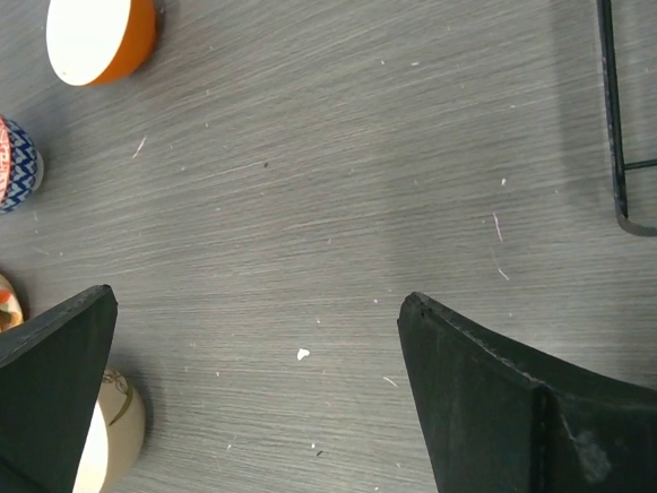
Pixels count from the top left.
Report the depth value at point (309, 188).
0.342 m
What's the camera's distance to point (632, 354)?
0.255 m
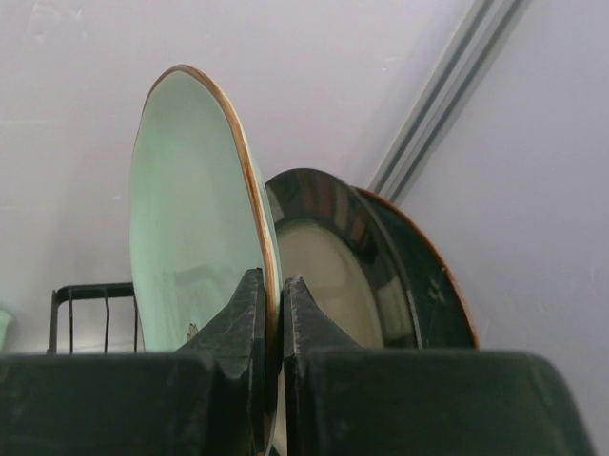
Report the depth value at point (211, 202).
0.195 m
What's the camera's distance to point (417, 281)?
0.212 m
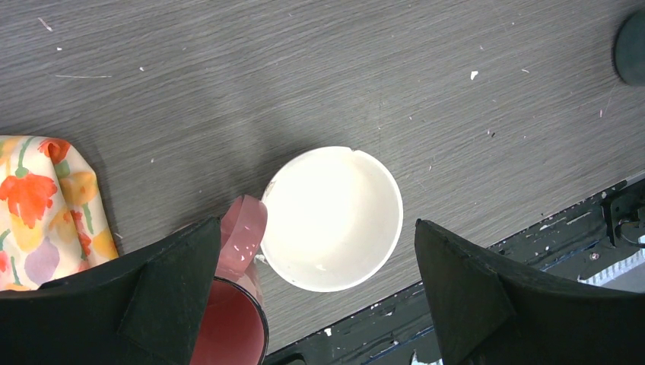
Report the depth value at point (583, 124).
0.380 m
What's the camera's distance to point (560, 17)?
0.347 m
